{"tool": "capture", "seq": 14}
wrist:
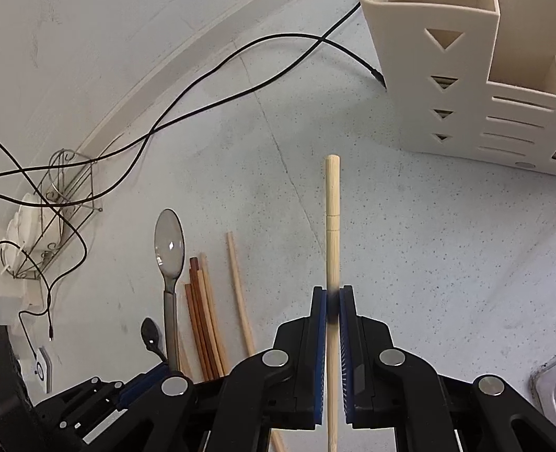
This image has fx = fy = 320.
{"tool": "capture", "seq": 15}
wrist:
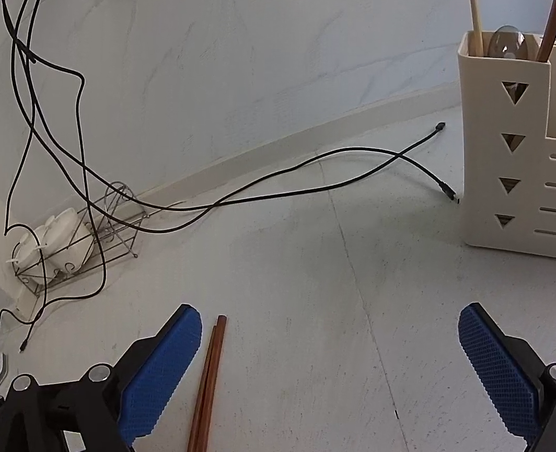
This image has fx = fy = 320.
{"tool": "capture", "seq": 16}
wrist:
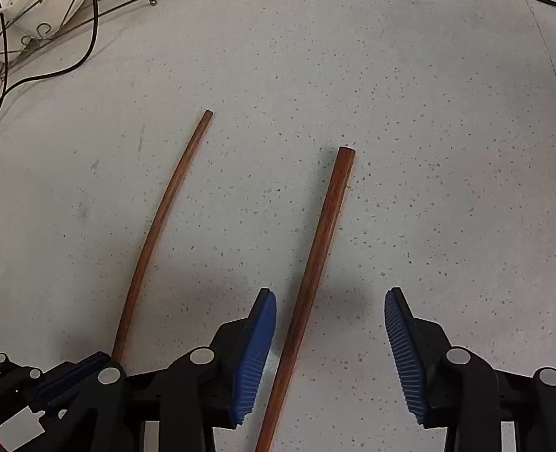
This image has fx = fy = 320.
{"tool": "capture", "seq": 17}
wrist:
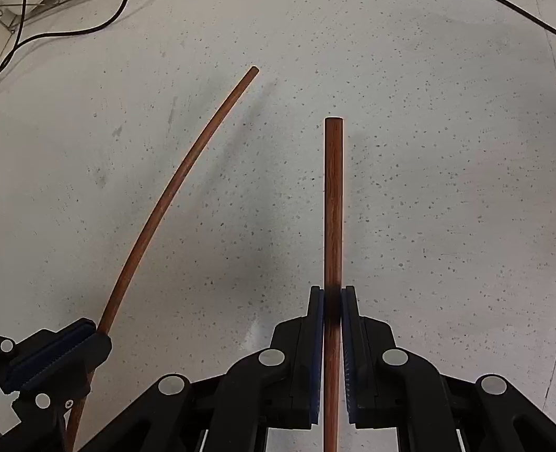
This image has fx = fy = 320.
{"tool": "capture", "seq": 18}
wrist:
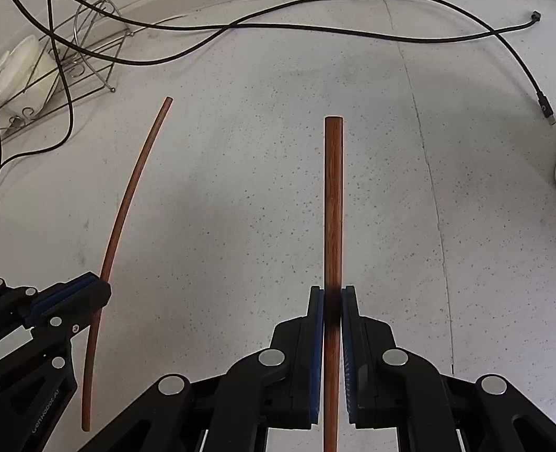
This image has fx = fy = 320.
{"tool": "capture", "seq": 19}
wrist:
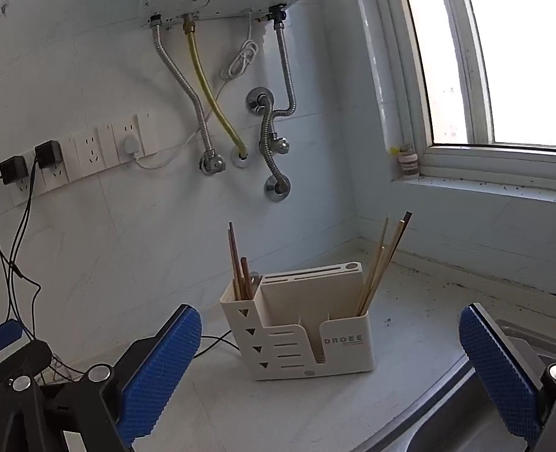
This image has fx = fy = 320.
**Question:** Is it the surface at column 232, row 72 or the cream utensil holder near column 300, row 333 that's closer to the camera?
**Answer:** the cream utensil holder near column 300, row 333

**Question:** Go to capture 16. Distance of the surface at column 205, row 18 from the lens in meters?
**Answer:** 0.191 m

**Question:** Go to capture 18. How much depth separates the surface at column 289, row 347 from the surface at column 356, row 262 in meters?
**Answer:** 0.111 m

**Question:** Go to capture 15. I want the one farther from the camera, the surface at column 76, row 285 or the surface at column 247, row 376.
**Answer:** the surface at column 76, row 285

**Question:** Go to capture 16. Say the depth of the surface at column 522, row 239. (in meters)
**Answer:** 0.118 m

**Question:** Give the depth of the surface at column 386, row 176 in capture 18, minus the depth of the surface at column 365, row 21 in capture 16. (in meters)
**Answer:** 0.050 m

